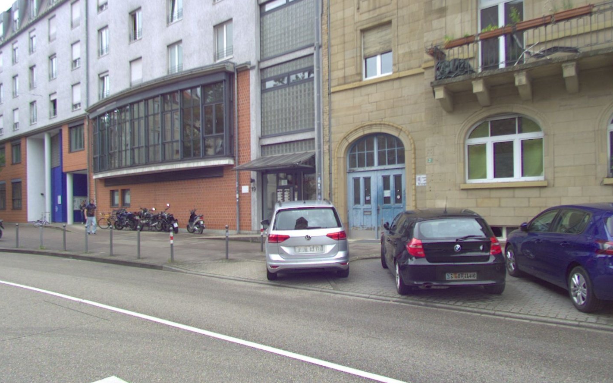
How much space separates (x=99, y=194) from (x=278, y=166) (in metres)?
15.9

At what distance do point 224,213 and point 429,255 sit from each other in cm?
1370

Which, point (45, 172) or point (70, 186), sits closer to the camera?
point (70, 186)

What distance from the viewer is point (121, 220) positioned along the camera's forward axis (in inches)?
910

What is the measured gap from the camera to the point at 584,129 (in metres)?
11.4

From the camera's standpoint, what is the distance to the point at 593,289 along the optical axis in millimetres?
6209

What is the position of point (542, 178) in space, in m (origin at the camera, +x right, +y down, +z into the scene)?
(6.25, -0.34, 12.12)

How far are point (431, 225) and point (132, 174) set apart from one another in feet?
60.8

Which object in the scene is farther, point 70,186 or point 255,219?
point 70,186

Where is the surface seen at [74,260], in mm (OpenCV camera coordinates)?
(-7754, 2228, 13705)

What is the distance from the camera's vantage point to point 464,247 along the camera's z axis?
695 centimetres

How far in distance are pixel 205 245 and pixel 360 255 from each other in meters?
6.28

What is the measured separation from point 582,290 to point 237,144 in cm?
1471

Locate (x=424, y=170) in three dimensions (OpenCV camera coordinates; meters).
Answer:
(3.71, -0.65, 14.09)

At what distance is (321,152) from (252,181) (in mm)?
3589

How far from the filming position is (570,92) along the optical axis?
37.9 ft

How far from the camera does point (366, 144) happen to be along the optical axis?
15639mm

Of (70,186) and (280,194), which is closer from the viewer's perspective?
(280,194)

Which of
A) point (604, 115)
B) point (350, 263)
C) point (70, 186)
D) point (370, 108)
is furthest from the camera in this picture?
point (70, 186)

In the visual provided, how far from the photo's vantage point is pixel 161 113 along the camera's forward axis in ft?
68.0

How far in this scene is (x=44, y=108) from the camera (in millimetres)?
30959

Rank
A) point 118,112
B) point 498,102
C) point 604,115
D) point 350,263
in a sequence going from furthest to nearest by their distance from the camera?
point 118,112 > point 498,102 > point 604,115 > point 350,263

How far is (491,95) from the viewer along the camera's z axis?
1258 cm
